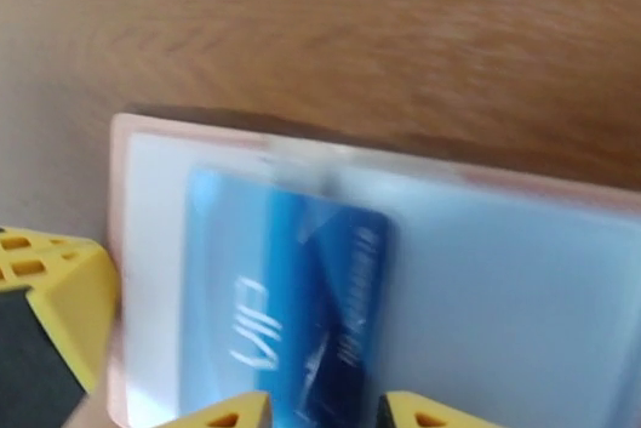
Give the sideways, vertical and forward/back distances from the fingertips to the blue credit card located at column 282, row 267.
=> Left by 1.5 cm, up by 1.5 cm, forward by 2.2 cm.
